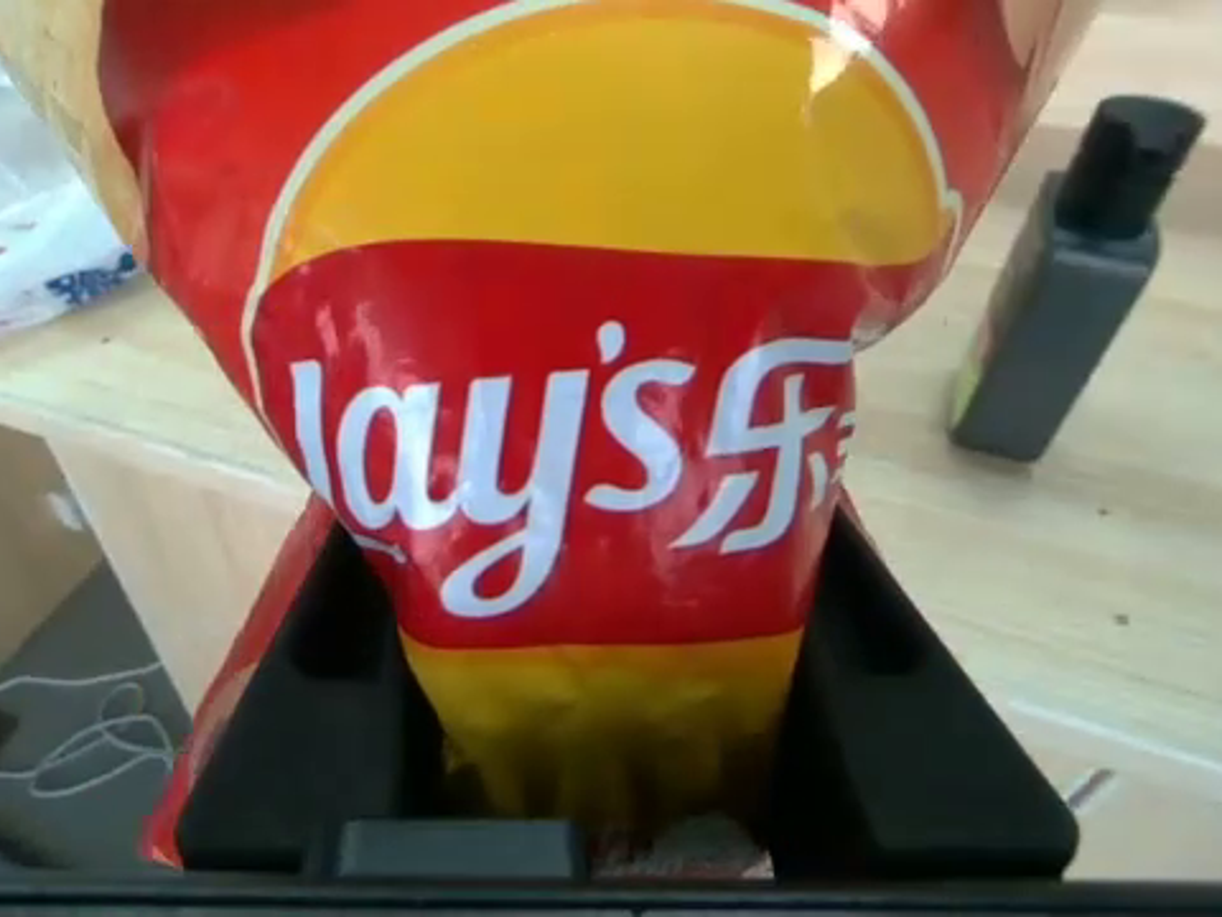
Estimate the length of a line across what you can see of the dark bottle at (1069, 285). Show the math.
Physical size ≈ 13.3 cm
Edges: (989, 454), (1158, 101)
Size in pixels = sqrt((1158 - 989)^2 + (454 - 101)^2) = 391 px
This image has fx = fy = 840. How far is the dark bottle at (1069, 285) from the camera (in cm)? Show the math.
Depth = focal length * physical size / size in pixels = 840 * 13.3 / 391 = 28.6 cm
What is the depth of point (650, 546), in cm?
7.1
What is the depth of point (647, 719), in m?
0.080
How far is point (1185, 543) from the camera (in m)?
0.307
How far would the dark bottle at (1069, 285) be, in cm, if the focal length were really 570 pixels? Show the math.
Depth = focal length * physical size / size in pixels = 570 * 13.3 / 391 = 19.4 cm
